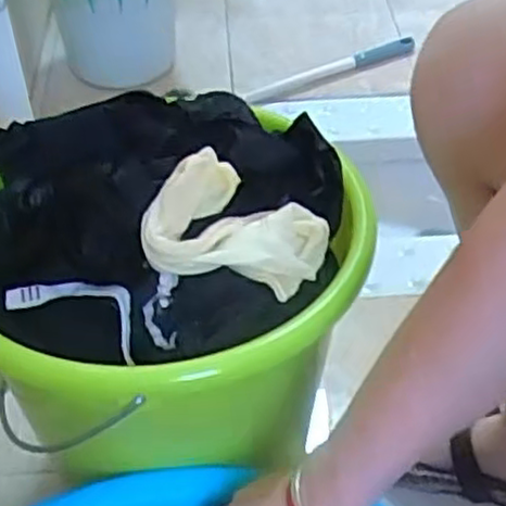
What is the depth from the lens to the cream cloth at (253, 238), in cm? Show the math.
Edge pixels: (162, 185), (314, 280)
Real size across the view ≈ 11.9 cm
Size in the image = √((314 - 162)² + (280 - 185)²) = 179 px
Focal length ≈ 780 px
Distance = focal length · real size / size in the image = 780 · 11.9 / 179 = 51.9 cm
